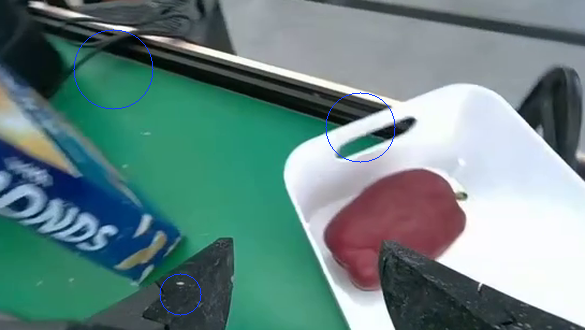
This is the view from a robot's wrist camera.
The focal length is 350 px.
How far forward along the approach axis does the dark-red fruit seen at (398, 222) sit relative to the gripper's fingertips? 99 millimeters
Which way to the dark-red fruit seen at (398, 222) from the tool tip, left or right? right
